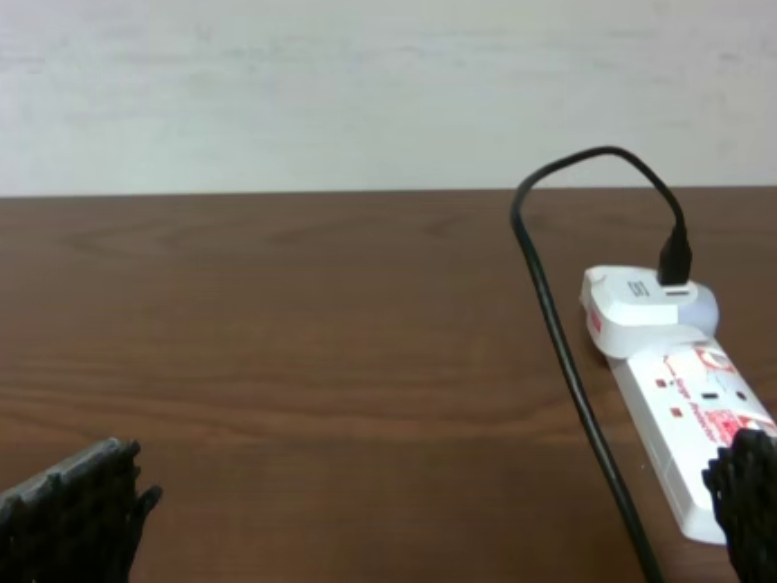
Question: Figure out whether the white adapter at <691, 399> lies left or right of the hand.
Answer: Easy: right.

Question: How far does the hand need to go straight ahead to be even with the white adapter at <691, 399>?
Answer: About 18.1 cm.

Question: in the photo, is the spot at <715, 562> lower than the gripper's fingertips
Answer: Yes.

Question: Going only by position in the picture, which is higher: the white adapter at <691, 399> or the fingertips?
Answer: The white adapter at <691, 399> is higher in the picture.

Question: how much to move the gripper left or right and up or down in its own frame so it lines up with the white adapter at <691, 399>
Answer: Go 14.4 cm to the right and 11.3 cm down.

